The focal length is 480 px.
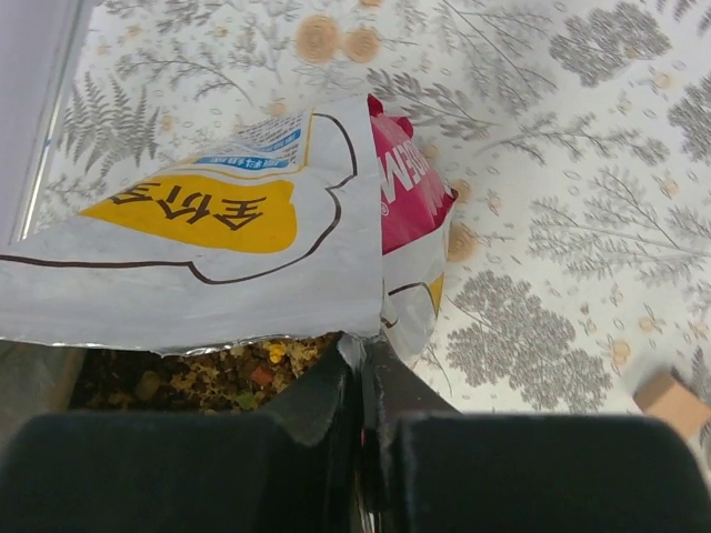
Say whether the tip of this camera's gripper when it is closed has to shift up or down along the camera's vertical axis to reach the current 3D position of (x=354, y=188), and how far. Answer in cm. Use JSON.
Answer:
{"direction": "up", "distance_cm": 4.7}

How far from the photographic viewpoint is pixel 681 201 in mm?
323

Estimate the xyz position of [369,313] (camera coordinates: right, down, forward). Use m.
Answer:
(0.003, 0.012, 0.117)

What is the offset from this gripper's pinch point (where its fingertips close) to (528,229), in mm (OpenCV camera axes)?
(127, -48, 207)

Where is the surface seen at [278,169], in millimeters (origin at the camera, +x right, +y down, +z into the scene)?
(-29, -36, 180)

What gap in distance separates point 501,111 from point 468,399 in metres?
0.223

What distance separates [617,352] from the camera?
341 millimetres

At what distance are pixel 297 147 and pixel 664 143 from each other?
270 millimetres

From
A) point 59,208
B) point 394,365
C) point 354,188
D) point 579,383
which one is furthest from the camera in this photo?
point 59,208

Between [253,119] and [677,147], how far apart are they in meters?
0.329

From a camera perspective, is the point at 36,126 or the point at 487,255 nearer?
the point at 487,255

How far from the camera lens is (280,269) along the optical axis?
130 millimetres

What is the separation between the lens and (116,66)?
47.1 cm

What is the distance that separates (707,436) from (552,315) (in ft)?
0.428

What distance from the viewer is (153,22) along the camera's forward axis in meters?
0.454

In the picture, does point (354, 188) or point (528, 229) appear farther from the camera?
point (528, 229)

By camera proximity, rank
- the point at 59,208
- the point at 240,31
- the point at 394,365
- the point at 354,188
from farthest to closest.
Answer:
the point at 59,208, the point at 240,31, the point at 354,188, the point at 394,365

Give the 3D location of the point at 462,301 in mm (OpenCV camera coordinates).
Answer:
(84, 27, 375)

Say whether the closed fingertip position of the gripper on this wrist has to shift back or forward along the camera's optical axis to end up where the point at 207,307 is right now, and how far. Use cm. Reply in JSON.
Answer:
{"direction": "back", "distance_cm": 3.1}

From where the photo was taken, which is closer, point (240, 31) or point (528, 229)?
point (528, 229)

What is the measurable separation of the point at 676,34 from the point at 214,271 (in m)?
0.355

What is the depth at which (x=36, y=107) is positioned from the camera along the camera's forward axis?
0.522 meters

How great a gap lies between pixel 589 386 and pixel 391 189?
0.836 feet

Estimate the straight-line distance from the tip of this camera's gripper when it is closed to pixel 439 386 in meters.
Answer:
0.256

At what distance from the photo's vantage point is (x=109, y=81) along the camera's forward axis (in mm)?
475

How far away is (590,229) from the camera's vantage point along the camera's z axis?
343 mm

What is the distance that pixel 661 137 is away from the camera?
32.5 cm
